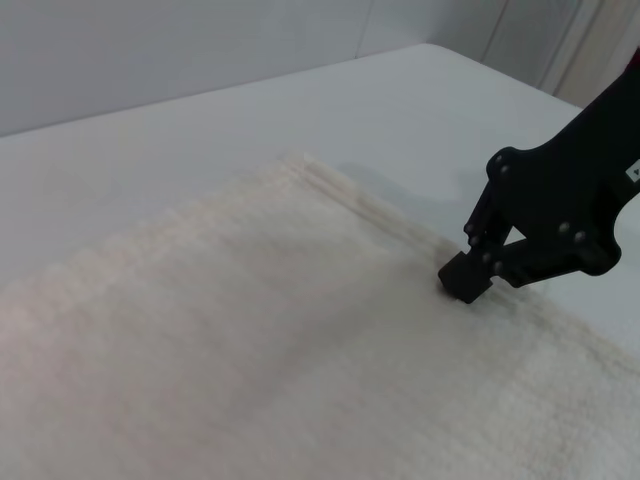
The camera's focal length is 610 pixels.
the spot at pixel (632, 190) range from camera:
10.6 in
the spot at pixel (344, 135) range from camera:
18.1 in
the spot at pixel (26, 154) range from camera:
13.3 in
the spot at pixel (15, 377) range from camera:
8.8 in
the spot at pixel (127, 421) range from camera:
8.6 in
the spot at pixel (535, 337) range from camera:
12.4 in
